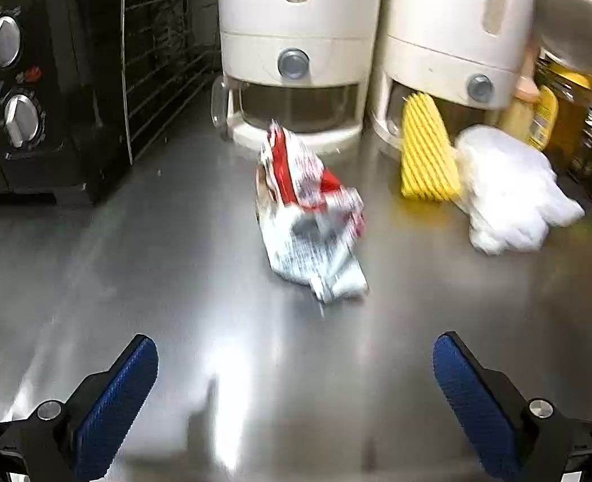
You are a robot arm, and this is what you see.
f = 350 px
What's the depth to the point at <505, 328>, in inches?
7
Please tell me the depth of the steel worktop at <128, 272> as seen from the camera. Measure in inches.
8
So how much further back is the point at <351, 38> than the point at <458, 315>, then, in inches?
3
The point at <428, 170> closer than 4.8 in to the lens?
No
